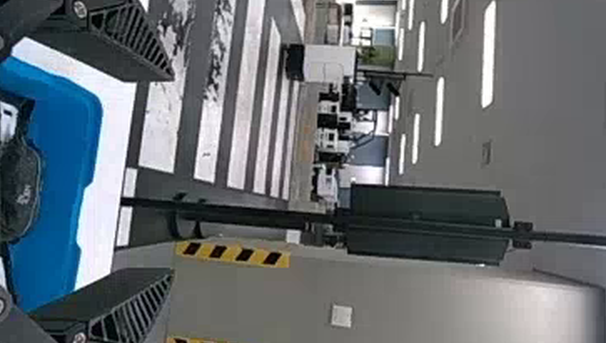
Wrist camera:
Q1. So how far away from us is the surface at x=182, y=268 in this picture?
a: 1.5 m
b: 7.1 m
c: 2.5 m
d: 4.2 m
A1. c: 2.5 m

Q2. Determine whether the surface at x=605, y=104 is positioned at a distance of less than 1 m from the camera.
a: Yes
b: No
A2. b: No

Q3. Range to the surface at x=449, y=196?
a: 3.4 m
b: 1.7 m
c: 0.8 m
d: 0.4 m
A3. b: 1.7 m

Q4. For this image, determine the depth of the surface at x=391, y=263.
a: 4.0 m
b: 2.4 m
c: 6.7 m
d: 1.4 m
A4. b: 2.4 m

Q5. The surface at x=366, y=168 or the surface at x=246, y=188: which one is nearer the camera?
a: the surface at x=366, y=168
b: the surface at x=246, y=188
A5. b: the surface at x=246, y=188

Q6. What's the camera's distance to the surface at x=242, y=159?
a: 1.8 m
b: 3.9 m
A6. b: 3.9 m

